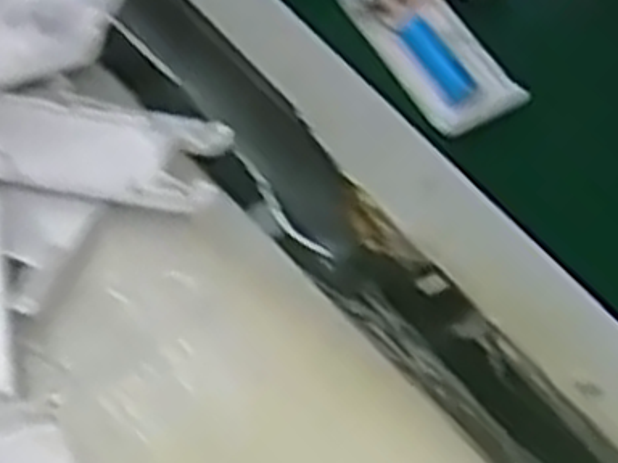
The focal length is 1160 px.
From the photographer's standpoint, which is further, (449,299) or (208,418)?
(449,299)

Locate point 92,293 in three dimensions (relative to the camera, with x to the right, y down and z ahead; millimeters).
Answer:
(-80, 23, 423)

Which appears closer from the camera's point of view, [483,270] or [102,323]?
[102,323]

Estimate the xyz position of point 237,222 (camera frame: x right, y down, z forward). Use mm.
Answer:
(-27, -3, 437)

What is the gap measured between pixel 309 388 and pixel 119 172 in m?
0.113

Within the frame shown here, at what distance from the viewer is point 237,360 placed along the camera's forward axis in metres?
0.409

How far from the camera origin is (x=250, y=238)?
43.2 centimetres

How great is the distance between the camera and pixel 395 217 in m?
0.472

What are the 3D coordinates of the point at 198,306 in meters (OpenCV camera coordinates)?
(-0.040, 0.027, 0.421)

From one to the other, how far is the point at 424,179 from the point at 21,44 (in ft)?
0.569

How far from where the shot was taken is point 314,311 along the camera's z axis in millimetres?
422

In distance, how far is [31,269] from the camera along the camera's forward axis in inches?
16.66

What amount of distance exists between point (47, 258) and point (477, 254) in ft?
0.553

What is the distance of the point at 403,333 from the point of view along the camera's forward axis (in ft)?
1.454

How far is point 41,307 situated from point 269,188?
0.359 ft

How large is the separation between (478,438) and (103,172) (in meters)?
0.172

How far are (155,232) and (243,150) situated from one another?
6.4 centimetres

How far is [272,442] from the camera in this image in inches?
15.54

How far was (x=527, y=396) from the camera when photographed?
42.5 cm

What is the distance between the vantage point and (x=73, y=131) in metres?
0.452
